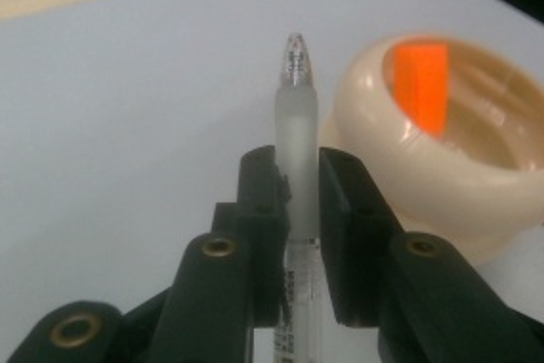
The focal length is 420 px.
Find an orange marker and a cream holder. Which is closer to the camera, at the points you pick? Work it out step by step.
Orange marker: pixel (417, 62), depth ~ 18.1 cm
Cream holder: pixel (481, 182), depth ~ 14.2 cm
Compare the depths: 14.2 < 18.1
Closer to the camera: cream holder
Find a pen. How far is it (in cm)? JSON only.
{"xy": [298, 333], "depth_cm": 8.6}
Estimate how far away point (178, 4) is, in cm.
33.8
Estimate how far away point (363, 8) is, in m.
0.391
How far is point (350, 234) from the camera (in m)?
0.076
